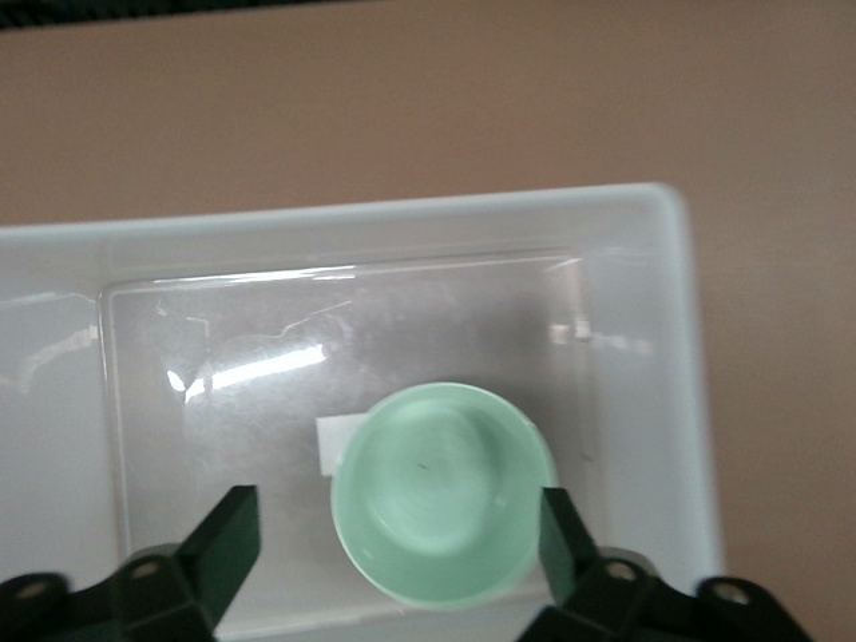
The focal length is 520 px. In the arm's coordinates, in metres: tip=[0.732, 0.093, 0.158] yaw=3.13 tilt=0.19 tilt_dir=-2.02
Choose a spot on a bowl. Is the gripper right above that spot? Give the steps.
Bowl: pixel (444, 471)
Going straight down, the gripper lands at: (396, 447)
Gap right in the picture ≈ 0.030 m
Gap up in the picture ≈ -0.017 m
Picture right, in the arm's axes = (cos(yaw), sin(yaw)) = (cos(3.13), sin(3.13)) = (-1.000, 0.012)
Picture up, in the arm's axes = (-sin(yaw), cos(yaw)) = (-0.012, -1.000)
Move = gap right × picture right + gap up × picture up = 0.030 × (-1.000, 0.012) + (-0.017) × (-0.012, -1.000) = (-0.030, 0.017) m
New position = tip + move = (0.732, 0.093) + (-0.030, 0.017) = (0.702, 0.110) m
Length of the move = √((-0.030)² + 0.017²) = 0.034 m
Lined up (within 0.02 m)? 0.034 ≥ 0.02, so no
